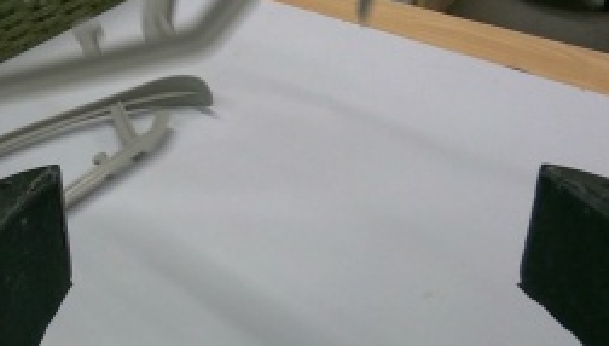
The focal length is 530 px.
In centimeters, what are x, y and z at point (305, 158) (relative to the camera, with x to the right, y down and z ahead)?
(0.0, -1.0, 34.6)

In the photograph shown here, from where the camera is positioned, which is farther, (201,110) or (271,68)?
(271,68)

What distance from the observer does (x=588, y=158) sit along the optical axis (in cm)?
34.2

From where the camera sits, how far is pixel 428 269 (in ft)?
0.927

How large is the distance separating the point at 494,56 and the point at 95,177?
33.8cm

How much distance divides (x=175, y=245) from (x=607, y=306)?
242 mm

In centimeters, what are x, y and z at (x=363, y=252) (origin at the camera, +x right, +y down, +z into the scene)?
(3.1, 4.3, 29.0)

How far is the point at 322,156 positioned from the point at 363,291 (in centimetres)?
10.5

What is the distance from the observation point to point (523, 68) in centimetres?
44.4

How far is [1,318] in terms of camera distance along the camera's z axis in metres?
0.069

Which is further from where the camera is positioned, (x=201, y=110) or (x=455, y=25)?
(x=455, y=25)

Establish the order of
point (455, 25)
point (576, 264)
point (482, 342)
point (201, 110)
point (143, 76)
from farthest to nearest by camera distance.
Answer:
point (455, 25), point (143, 76), point (201, 110), point (482, 342), point (576, 264)

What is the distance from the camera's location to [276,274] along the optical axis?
28.0cm

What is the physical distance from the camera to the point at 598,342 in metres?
0.086

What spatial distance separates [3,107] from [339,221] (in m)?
0.285

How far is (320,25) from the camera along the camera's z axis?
477 mm

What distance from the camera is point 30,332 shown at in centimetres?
7.7
